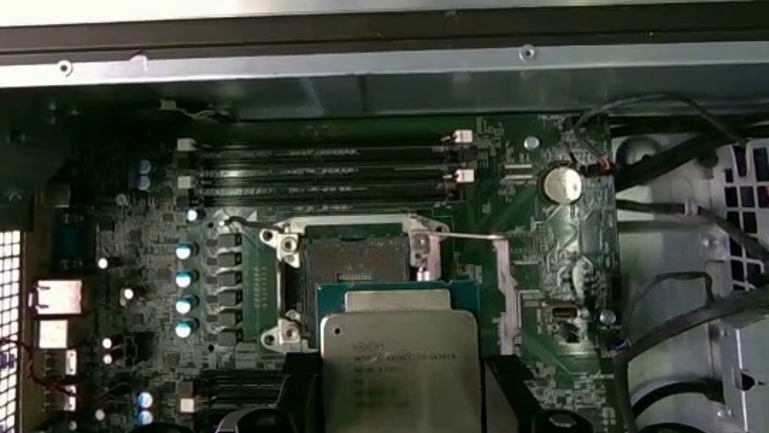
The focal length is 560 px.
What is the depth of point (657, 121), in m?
0.323
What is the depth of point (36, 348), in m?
0.280
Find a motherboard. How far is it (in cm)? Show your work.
Location: (229, 226)
Edges: (91, 276), (619, 276)
Size in pixels = 619 - 91 = 528 px
Physical size ≈ 28.4 cm
Depth = focal length · physical size / size in pixels = 560 · 28.4 / 528 = 30.1 cm
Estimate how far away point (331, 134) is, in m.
0.312
